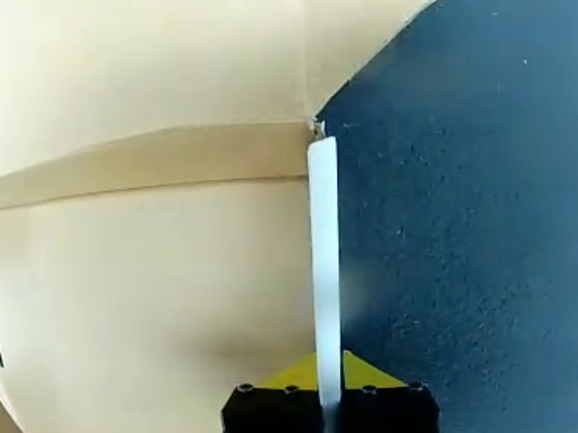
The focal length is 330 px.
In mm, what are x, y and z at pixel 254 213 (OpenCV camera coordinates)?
(-11, -1, 106)

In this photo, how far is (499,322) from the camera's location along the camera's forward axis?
93 millimetres

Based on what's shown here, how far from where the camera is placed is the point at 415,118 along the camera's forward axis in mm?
100

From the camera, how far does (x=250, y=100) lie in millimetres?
99

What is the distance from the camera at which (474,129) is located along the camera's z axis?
0.097 m

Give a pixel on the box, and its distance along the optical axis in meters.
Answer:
(131, 304), 0.109 meters

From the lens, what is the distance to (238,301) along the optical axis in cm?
10.5

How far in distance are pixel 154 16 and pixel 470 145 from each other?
13.1 centimetres

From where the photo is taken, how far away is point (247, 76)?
0.100 m

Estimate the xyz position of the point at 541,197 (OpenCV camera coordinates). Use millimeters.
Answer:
(90, -9, 92)

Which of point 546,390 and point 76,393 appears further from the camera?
point 76,393

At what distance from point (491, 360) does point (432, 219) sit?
0.190 feet

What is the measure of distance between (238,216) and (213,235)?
0.034ft

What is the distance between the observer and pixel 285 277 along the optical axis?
104mm

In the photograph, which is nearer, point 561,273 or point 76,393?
point 561,273

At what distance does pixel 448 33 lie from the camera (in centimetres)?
9.9

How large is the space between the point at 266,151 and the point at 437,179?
0.056 m
